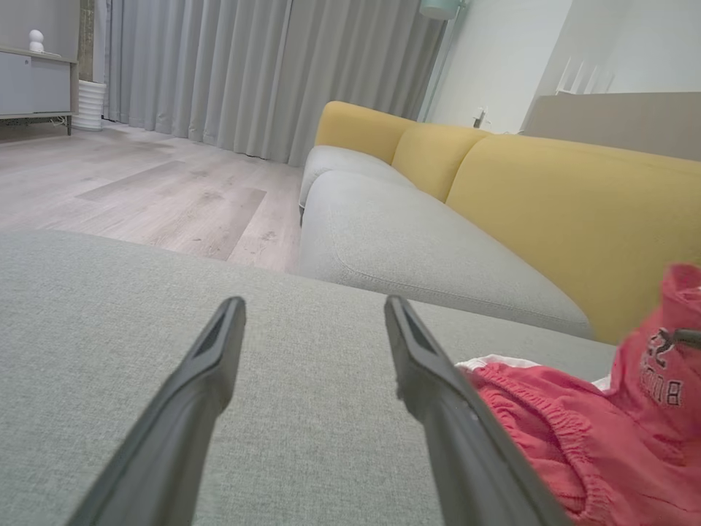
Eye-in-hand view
depth to the grey seat near x=414, y=249 = 74 centimetres
distance from camera to the shorts near x=613, y=439 = 23 centimetres
the wooden floor near x=63, y=183 depth estimate = 148 centimetres
deeper object, the spot at pixel x=342, y=38 vs the spot at pixel x=45, y=218 = the spot at pixel x=342, y=38
